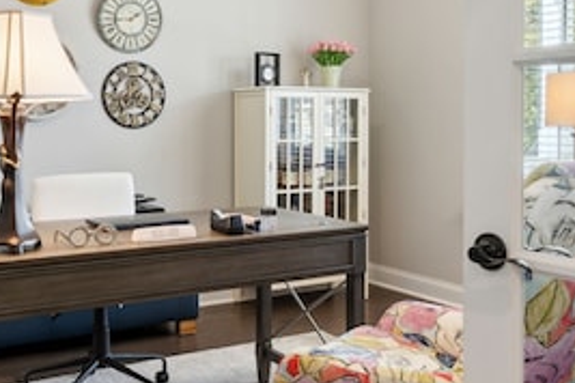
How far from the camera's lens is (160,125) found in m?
4.40

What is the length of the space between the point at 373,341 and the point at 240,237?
56 centimetres

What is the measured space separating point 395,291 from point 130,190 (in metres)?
2.24

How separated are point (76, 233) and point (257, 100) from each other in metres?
2.22

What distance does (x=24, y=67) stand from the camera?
6.90 ft

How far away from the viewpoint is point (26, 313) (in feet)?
6.79

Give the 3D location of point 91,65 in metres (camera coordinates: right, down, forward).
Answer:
(-1.15, -0.74, 4.12)

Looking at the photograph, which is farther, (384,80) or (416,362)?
(384,80)

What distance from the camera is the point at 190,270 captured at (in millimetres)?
2354

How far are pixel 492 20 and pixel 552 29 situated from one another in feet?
0.35

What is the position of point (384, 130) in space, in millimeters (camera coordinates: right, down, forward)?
(683, -442, 5084)

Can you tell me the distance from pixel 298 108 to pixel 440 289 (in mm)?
1472

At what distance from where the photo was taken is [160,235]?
2.35 m

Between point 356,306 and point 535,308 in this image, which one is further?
point 356,306

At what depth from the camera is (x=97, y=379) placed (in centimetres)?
328

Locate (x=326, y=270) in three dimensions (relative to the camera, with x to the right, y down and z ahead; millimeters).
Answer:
(140, 282, 2659)

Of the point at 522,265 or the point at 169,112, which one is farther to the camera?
the point at 169,112

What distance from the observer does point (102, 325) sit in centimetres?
305

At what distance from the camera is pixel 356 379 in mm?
1825

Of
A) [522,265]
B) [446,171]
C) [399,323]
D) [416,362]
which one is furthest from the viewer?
[446,171]

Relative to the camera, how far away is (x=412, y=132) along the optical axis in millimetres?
4864

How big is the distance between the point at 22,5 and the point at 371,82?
247 centimetres

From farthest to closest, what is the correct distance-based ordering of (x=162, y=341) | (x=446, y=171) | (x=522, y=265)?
(x=446, y=171) → (x=162, y=341) → (x=522, y=265)
